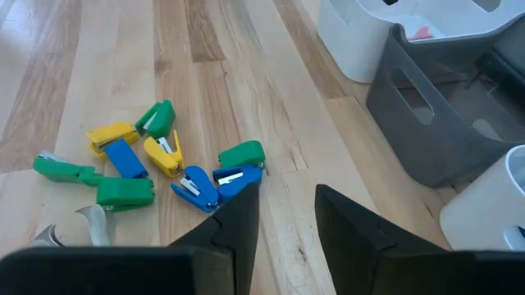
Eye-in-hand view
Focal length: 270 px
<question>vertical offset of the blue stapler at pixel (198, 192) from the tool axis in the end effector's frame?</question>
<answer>Down: 1.9 inches.</answer>
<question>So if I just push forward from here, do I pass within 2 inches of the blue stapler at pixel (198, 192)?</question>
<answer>Nope.</answer>
